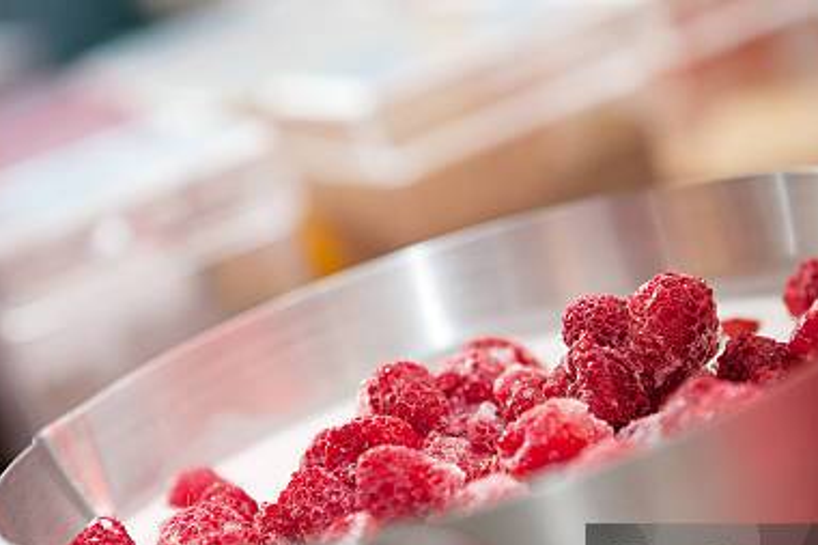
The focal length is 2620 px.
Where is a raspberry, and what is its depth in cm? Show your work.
Location: (672, 328)
Edge pixels: (661, 393), (681, 274)
Apparent span = sqrt((681 - 661)^2 + (393 - 274)^2) = 121 px
Real span: about 2.2 cm
Depth = focal length * real span / apparent span = 2620 * 2.2 / 121 = 47.6 cm
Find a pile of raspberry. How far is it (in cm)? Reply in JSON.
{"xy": [504, 421], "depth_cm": 48.9}
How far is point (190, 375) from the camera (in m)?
0.52
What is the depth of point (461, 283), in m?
0.55
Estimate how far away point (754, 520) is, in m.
0.42
